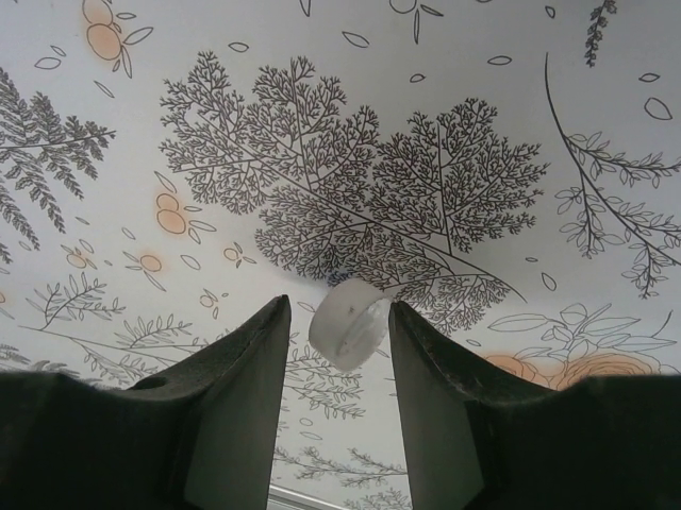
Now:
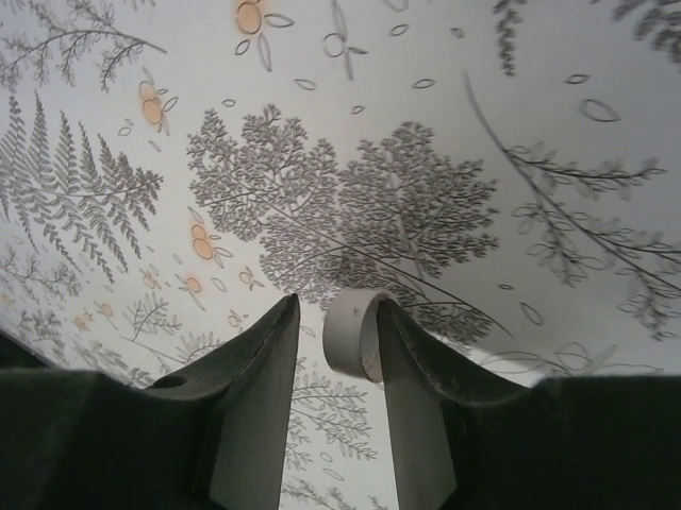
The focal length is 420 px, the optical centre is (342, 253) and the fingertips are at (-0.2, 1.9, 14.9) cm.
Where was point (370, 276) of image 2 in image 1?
[394, 251]
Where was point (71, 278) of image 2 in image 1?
out of view
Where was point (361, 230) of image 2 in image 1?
[393, 205]
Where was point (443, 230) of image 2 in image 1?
[483, 208]
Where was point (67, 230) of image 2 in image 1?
out of view
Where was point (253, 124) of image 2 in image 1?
[272, 79]
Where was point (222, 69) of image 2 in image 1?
[238, 3]
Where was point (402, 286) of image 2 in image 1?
[428, 260]
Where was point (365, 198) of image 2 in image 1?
[405, 173]
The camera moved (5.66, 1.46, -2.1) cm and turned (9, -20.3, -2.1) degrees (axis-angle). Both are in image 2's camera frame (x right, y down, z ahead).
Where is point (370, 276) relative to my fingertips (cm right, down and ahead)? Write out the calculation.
Same point in image 1: (394, 251)
Lens distortion: small
With the camera's turn undone = (394, 251) rotated by (-9, 20.3, 2.1) degrees = (560, 327)
Disparity in x = 560 - 370 = 190 px
Pixels from centre = 560 - 342 = 218 px
Depth = (focal length · move right - pixels from centre · move ahead) / disparity = (420 · 5.66 - 218 · (-2.1)) / 190 = (2377.2 - (-457.8)) / 190 = 2835 / 190 = 14.9 cm
Right of the camera = (x - centre x) · depth / focal length = (370 - 342) · 14.9 / 420 = 1.0 cm
Down from the camera = (y - centre y) · depth / focal length = (276 - 253) · 14.9 / 420 = 0.8 cm
From the fingertips = (right, down, depth) - fingertips = (1.0, 0.8, 14.9) - (-0.2, 1.9, 14.9) = (1.2, -1.1, 0.0) cm
Between the fingers? maybe
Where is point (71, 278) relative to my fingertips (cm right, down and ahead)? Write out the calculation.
Same point in image 1: out of view, so can't triangulate
Depth ≈ 25.7 cm
Right of the camera ≈ -16.8 cm
Down from the camera ≈ 1.6 cm
From the fingertips = (right, down, depth) - fingertips = (-16.8, 1.6, 25.7) - (-0.2, 1.9, 14.9) = (-16.6, -0.3, 10.8) cm
Between the fingers? no
